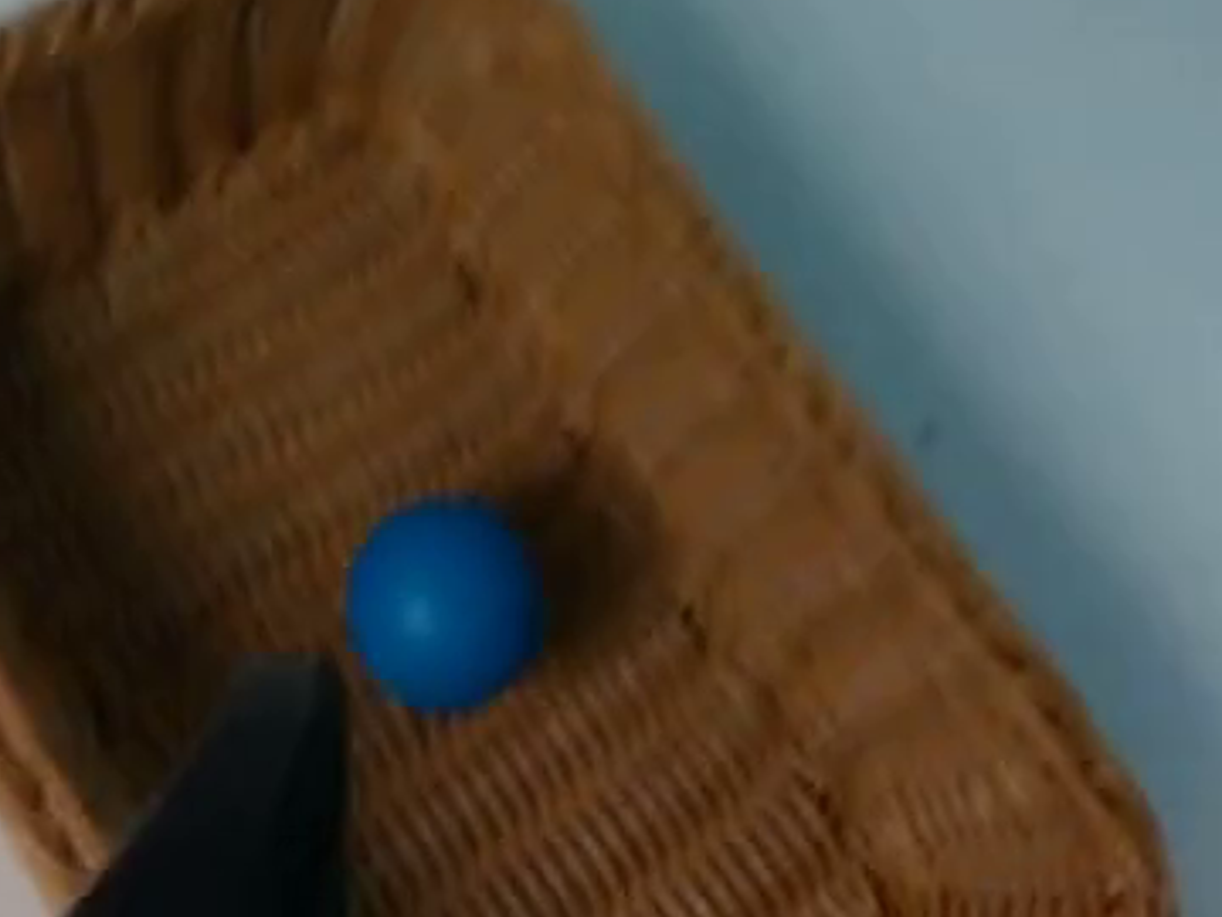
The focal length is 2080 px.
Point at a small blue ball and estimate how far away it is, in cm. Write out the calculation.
Pixel: (446, 585)
Opposite edges: (444, 500), (444, 711)
Apparent size = 711 − 500 = 211 px
Actual size ≈ 4.6 cm
Distance = focal length × actual size / apparent size = 2080 × 4.6 / 211 = 45.3 cm
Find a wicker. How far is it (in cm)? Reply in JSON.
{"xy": [293, 232], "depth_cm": 51.6}
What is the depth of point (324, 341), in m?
0.507
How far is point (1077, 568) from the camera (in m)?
0.538
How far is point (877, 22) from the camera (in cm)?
60.1
